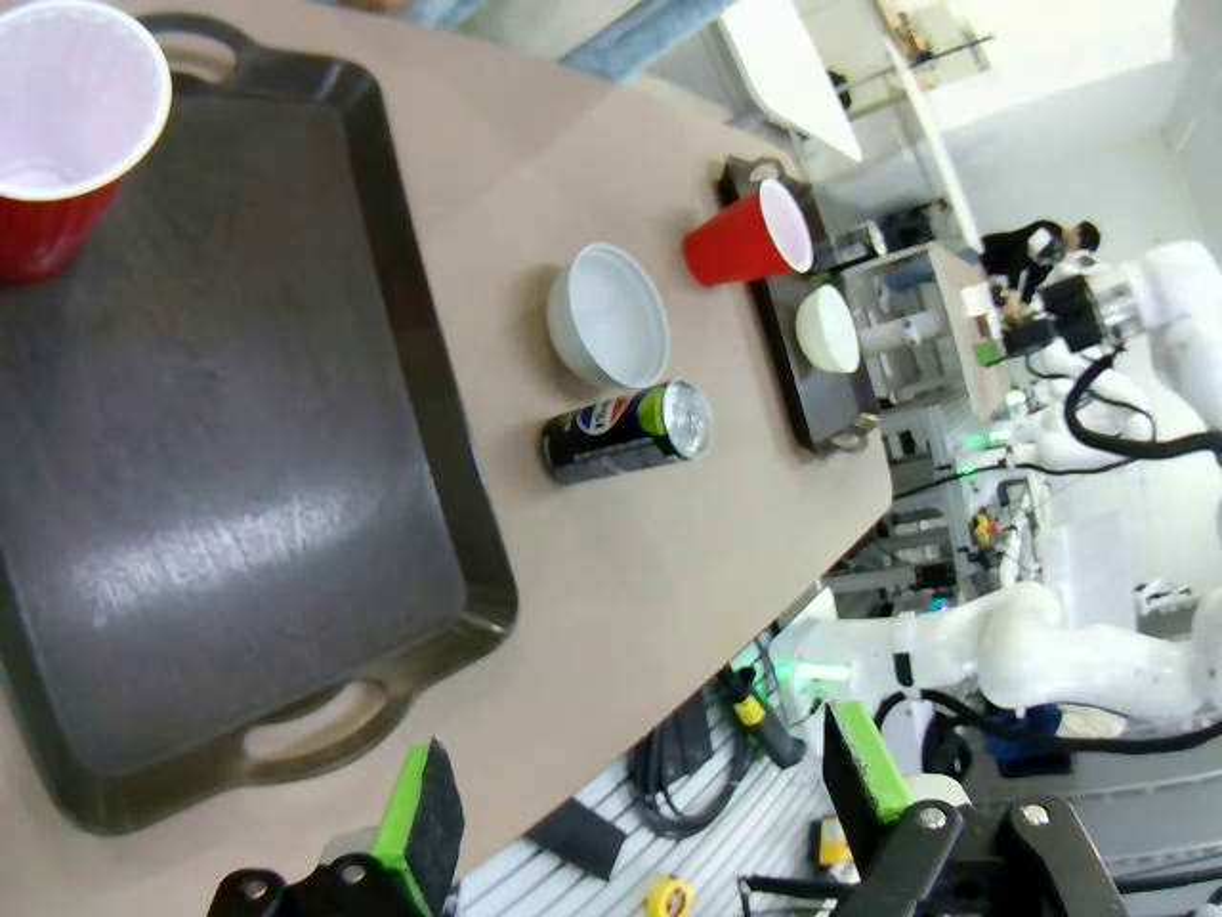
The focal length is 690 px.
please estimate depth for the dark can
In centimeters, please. 43.9
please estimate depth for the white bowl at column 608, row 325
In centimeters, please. 56.9
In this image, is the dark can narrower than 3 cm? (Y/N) N
